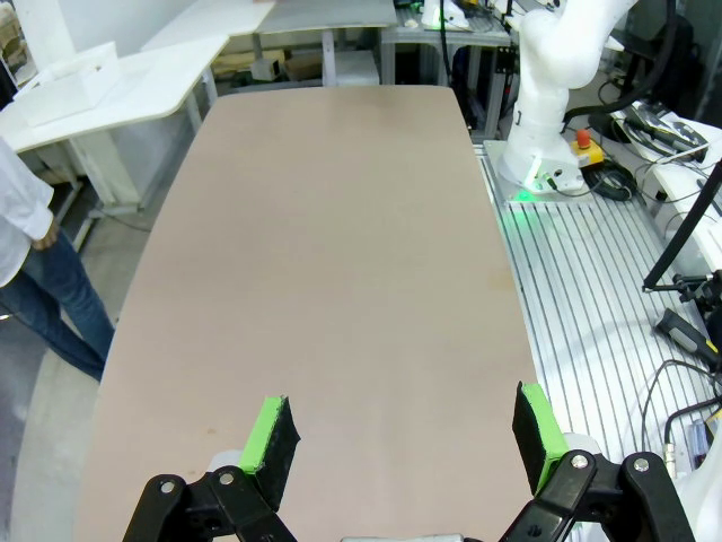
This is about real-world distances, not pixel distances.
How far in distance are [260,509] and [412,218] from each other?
0.61 meters

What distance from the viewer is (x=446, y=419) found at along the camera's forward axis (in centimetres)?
46.4

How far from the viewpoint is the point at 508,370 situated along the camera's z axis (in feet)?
1.64

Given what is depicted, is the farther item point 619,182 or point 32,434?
point 32,434

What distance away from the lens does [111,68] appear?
1.14 meters

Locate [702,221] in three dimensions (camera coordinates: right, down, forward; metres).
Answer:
(0.810, -0.133, 0.725)

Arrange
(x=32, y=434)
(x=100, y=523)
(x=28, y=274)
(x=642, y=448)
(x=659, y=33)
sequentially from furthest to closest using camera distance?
1. (x=659, y=33)
2. (x=32, y=434)
3. (x=28, y=274)
4. (x=642, y=448)
5. (x=100, y=523)

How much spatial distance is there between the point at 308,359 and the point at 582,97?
3391 millimetres

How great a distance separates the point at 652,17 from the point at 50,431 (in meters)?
4.49

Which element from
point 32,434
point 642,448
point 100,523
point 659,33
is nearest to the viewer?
point 100,523

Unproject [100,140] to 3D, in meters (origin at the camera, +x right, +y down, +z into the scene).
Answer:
(-1.249, -0.656, 1.603)

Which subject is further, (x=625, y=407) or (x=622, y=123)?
(x=622, y=123)

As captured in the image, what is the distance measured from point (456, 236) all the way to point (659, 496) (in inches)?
23.33

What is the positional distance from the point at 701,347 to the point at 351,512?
721mm

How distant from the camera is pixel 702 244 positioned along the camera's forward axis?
683mm

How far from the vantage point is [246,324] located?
1.811ft

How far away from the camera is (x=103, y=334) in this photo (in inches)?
49.37

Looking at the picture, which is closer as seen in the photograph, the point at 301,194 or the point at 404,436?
the point at 404,436

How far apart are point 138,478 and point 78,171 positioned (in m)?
2.44

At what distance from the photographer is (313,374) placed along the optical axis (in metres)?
0.51

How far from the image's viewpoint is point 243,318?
21.94 inches

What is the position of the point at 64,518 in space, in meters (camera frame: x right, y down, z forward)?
(-1.164, 0.943, 1.086)

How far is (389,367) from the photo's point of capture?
508 mm
